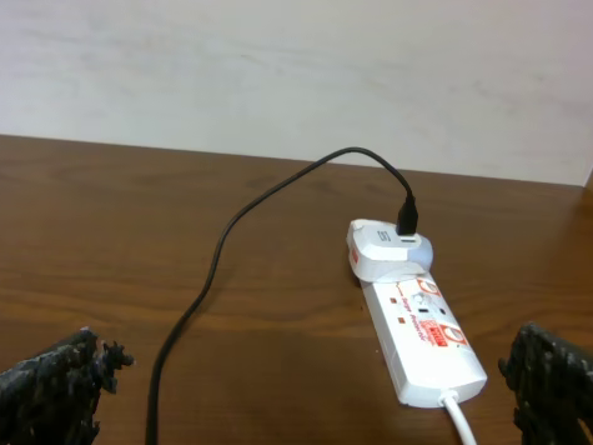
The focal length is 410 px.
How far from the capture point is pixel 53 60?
532 millimetres

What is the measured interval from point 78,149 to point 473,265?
0.537 metres

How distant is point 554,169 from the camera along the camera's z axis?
665 millimetres

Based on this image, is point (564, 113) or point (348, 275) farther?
point (564, 113)

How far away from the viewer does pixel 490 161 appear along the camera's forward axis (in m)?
0.651

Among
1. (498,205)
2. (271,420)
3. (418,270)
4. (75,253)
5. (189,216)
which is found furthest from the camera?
(498,205)

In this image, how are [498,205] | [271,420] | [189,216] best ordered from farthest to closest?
[498,205] > [189,216] > [271,420]

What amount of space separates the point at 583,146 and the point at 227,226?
0.591 m

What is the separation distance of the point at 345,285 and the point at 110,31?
0.440m

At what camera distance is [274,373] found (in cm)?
28.9

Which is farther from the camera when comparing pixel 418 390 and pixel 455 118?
pixel 455 118

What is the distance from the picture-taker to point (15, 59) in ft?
1.732

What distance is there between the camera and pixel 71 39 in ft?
1.705

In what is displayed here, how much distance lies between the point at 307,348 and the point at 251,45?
407 mm

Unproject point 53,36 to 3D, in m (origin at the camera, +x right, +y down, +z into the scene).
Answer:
(-0.314, -0.239, 0.517)

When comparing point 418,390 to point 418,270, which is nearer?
point 418,390

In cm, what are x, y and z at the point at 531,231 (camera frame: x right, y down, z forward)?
(29.8, 1.2, 50.9)

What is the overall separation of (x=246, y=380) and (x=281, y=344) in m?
0.042

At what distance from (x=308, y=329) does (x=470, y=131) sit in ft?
1.478

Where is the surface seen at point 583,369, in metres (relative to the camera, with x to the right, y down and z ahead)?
(0.051, 0.026, 0.071)

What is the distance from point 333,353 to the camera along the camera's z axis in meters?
0.311

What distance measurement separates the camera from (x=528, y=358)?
3.37 inches

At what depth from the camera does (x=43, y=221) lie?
0.413 metres
